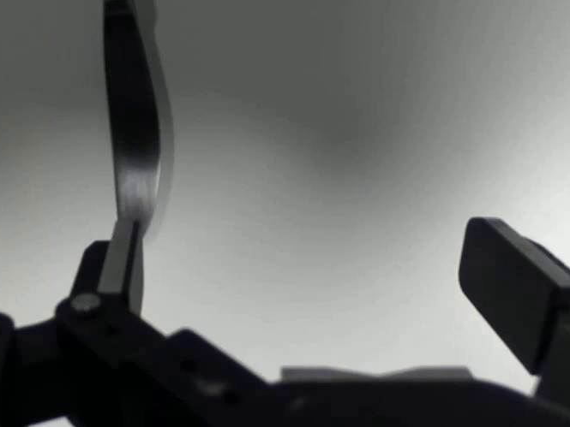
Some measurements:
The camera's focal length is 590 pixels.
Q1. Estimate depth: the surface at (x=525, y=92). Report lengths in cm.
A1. ~22.7 centimeters

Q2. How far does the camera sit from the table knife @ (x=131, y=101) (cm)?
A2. ~22.1 centimeters

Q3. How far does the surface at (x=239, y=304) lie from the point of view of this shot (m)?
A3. ~0.252 meters

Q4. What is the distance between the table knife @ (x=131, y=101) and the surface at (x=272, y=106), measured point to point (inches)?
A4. ~2.2 inches

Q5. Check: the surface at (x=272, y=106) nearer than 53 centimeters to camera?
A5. yep

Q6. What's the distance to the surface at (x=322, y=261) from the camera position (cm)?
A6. ~24.6 centimeters

